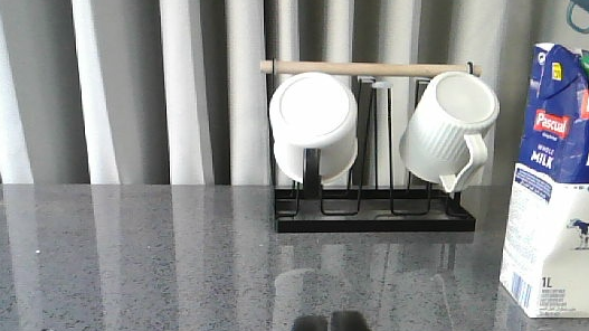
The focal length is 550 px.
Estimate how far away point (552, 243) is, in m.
0.401
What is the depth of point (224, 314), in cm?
41.3
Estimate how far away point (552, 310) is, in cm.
41.7
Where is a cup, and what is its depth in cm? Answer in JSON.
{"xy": [443, 148], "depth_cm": 55.5}
